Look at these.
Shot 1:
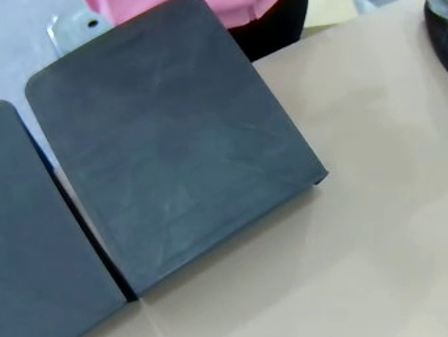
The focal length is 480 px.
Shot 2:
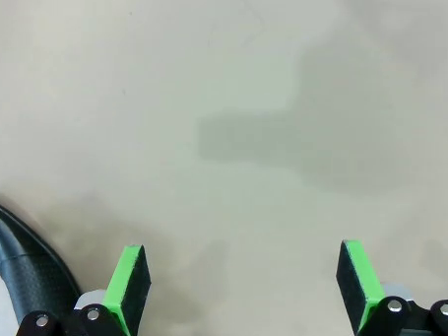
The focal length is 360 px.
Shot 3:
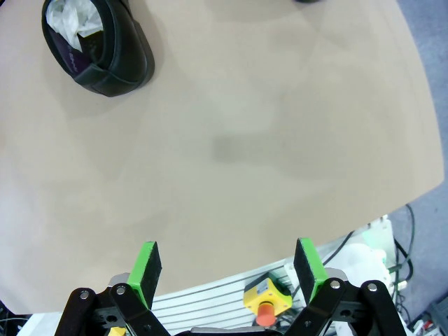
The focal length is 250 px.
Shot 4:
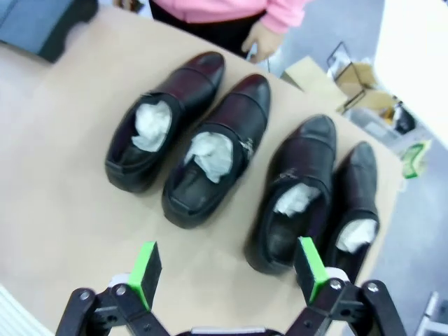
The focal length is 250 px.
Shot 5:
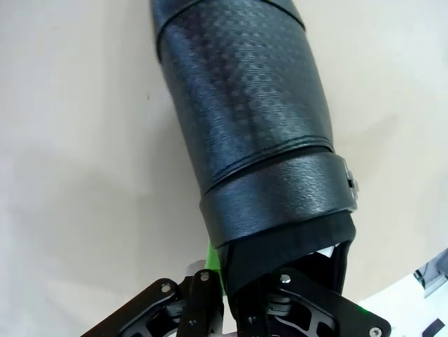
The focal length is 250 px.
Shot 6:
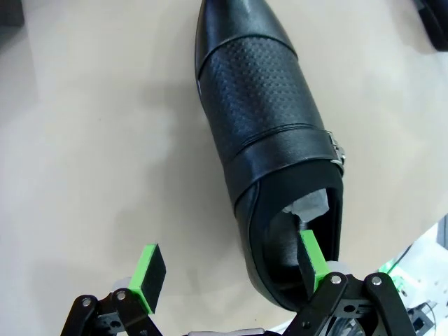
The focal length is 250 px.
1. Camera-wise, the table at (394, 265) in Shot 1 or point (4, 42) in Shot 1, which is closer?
The table at (394, 265) in Shot 1.
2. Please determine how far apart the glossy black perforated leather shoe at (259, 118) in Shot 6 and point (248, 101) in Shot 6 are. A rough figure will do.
13mm.
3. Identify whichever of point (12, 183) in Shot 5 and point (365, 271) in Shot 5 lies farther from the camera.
Point (365, 271) in Shot 5.
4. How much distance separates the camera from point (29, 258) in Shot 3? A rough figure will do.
412mm.
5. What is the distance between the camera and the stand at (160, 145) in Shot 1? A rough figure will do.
455mm.
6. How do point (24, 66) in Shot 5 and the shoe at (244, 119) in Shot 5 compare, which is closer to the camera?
The shoe at (244, 119) in Shot 5.
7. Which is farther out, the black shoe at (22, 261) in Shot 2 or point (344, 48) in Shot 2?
The black shoe at (22, 261) in Shot 2.
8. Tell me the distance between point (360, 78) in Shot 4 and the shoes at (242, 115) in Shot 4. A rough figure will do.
1278mm.
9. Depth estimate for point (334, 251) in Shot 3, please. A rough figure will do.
450mm.
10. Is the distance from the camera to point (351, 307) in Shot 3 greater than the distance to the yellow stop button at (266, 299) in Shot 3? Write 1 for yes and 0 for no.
0
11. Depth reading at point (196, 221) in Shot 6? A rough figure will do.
226mm.
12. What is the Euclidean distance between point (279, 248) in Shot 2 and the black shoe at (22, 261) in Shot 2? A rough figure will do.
234mm.
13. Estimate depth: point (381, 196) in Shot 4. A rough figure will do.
411mm.
